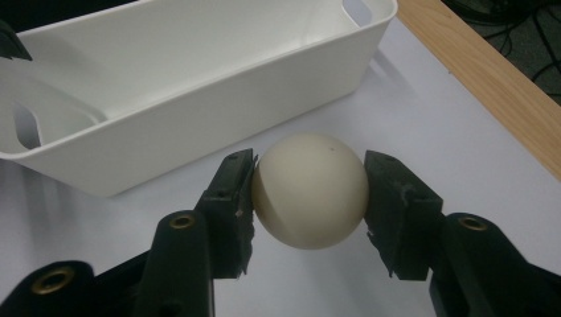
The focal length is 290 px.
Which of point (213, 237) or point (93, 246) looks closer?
point (213, 237)

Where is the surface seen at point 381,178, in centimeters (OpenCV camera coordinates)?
(2.9, 0.6, 8.3)

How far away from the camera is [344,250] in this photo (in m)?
0.227

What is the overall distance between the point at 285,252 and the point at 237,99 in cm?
12.2

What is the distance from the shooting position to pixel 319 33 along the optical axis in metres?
0.309

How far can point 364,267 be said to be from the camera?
221 millimetres

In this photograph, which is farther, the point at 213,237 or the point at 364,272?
the point at 364,272

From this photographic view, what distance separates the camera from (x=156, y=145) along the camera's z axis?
203mm

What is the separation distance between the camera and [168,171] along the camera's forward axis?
243 millimetres

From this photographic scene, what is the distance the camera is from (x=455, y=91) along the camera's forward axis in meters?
0.297

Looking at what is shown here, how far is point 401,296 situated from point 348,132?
0.469 feet

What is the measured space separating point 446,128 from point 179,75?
0.264 meters

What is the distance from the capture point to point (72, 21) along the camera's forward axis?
0.197 m

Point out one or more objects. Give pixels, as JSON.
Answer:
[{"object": "cream ball", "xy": [308, 192]}]

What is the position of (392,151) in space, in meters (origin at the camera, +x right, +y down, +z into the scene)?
(0.104, -0.006, 0.265)

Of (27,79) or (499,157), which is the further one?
(499,157)

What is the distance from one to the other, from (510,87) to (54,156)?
0.431 m

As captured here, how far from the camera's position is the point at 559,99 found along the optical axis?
43.27 inches
